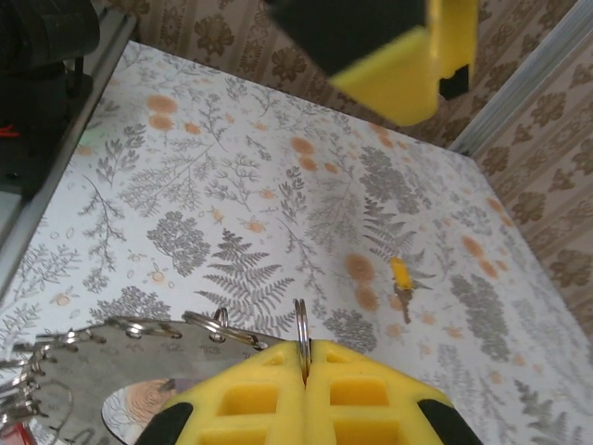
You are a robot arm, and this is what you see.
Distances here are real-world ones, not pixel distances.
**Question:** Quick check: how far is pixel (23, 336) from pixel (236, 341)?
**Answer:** 22.5 cm

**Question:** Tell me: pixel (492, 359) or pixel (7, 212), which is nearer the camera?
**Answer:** Pixel (7, 212)

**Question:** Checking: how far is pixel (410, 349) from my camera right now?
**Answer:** 37.8 cm

